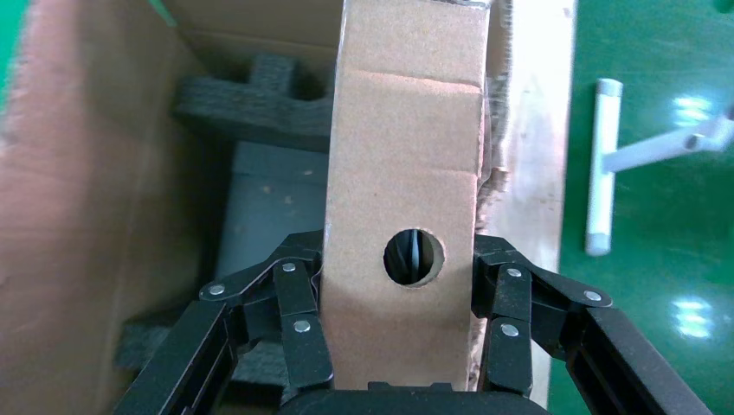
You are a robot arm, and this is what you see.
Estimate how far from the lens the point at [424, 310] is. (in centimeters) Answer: 12.6
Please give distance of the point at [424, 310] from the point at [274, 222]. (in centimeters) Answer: 38.6
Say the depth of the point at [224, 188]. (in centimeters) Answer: 48.7
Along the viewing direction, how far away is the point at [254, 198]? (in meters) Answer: 0.485
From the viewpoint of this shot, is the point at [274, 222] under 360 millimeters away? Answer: No.
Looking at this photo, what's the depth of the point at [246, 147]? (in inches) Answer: 18.4
